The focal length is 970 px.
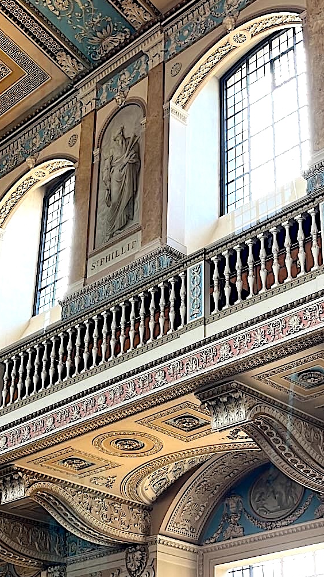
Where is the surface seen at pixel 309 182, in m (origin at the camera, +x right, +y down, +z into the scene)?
(1.64, -1.18, 10.88)

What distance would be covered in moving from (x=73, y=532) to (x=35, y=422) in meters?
2.02

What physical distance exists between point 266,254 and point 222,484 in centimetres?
433

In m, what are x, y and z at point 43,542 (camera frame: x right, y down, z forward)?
(-1.79, 3.85, 14.71)

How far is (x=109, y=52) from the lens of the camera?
15.2 m

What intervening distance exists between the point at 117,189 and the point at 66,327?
2436 millimetres

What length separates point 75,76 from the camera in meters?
15.6

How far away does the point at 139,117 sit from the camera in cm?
1407

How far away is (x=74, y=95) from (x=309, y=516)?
7.63m

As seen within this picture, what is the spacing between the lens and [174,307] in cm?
1094

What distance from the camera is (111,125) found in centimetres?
1462

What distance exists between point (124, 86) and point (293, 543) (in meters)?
7.08

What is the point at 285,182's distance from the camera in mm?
12575

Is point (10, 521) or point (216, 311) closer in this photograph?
point (216, 311)

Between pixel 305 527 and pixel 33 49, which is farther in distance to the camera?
pixel 33 49

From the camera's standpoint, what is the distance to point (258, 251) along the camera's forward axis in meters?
10.3

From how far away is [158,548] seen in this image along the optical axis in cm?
1306

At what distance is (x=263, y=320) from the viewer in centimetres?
969

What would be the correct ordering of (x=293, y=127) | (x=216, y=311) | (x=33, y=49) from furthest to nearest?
(x=33, y=49) > (x=293, y=127) > (x=216, y=311)

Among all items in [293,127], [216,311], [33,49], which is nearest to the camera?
[216,311]

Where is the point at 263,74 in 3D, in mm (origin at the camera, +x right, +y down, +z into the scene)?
(1401, -2931, 13466)

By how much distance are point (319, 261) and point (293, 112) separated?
12.8 feet
